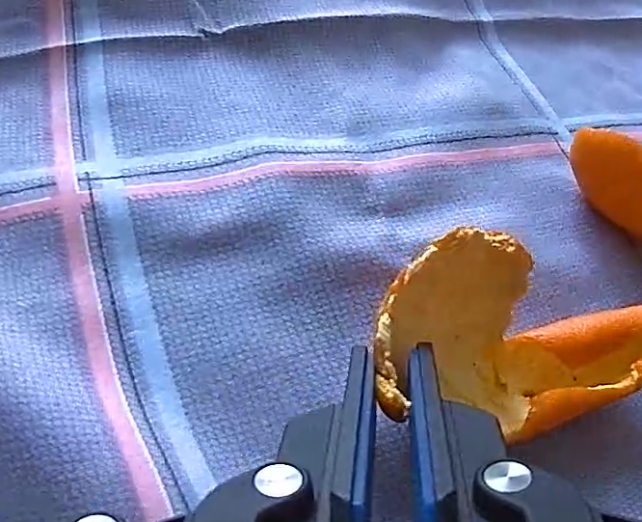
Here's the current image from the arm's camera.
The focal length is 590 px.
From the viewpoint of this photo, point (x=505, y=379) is 0.128 m away.
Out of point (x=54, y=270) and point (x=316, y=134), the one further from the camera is point (x=316, y=134).
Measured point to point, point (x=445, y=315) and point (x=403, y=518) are 0.046 m apart.
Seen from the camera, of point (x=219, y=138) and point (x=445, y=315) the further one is point (x=219, y=138).
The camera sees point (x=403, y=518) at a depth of 0.120 m.
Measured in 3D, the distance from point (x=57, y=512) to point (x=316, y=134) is 0.126 m.
